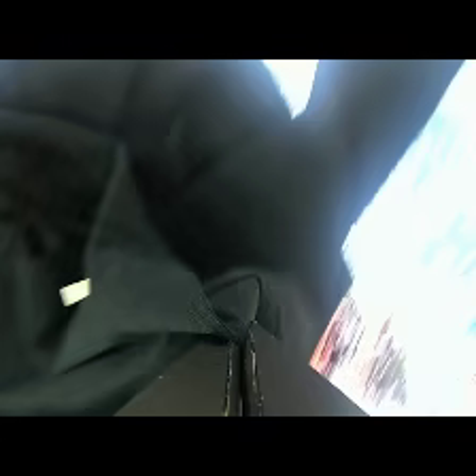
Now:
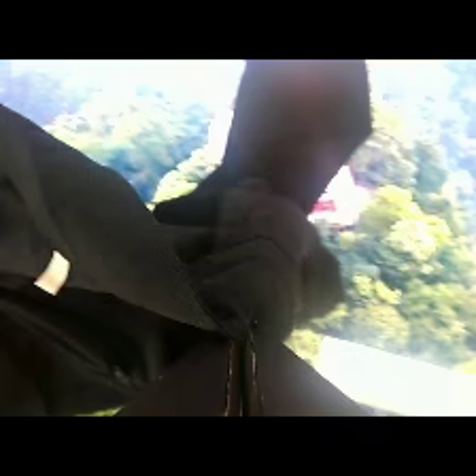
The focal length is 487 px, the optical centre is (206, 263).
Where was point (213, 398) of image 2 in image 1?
on the gripper
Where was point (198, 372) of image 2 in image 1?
on the gripper
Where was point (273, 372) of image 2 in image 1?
on the gripper
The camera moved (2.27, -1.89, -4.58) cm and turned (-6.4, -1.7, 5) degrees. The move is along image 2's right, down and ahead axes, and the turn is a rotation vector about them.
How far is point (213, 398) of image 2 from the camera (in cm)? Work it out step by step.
Match in image 1: it moves with the camera, so can't triangulate
Depth by eye ~ 11.0 cm
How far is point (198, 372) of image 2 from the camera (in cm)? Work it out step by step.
Match in image 1: it moves with the camera, so can't triangulate
Depth by eye ~ 12.0 cm
